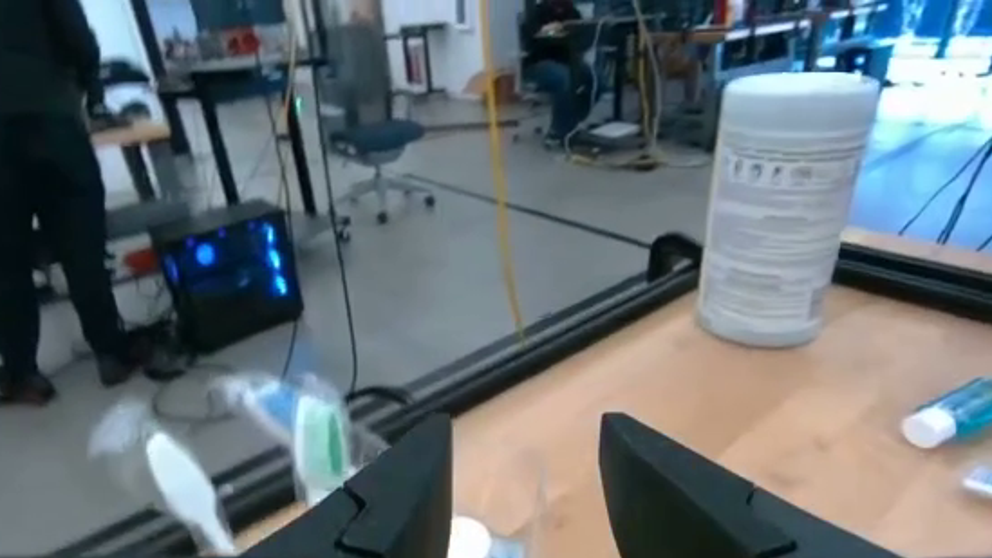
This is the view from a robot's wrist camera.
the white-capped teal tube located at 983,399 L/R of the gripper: right
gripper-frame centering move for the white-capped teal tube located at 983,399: right 0.338 m, down 0.123 m
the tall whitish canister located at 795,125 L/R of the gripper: right
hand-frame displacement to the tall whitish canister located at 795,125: right 0.224 m, up 0.052 m, forward 0.349 m
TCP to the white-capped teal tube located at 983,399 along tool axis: 0.258 m
